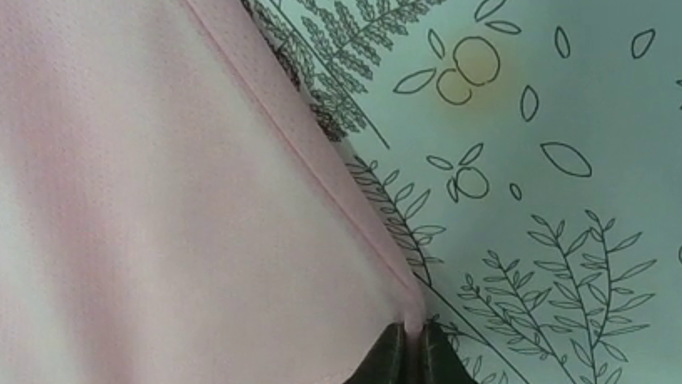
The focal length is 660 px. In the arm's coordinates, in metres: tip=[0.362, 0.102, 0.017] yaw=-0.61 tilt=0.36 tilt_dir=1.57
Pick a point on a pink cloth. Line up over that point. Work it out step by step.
Pink cloth: pixel (137, 254)
Going straight down, the gripper lands at: (415, 328)
Gap right in the picture ≈ -0.068 m
Gap up in the picture ≈ 0.012 m
Picture right, in the arm's axes = (cos(yaw), sin(yaw)) = (cos(-0.61), sin(-0.61)) = (0.820, -0.573)
Picture up, in the arm's axes = (-sin(yaw), cos(yaw)) = (0.573, 0.820)
Move = gap right × picture right + gap up × picture up = -0.068 × (0.820, -0.573) + 0.012 × (0.573, 0.820) = (-0.049, 0.049) m
New position = tip + move = (0.362, 0.102) + (-0.049, 0.049) = (0.313, 0.151) m
Distance to move = √((-0.049)² + 0.049²) = 0.069 m
Lined up before moving (within 0.02 m)? 0.069 ≥ 0.02, so no
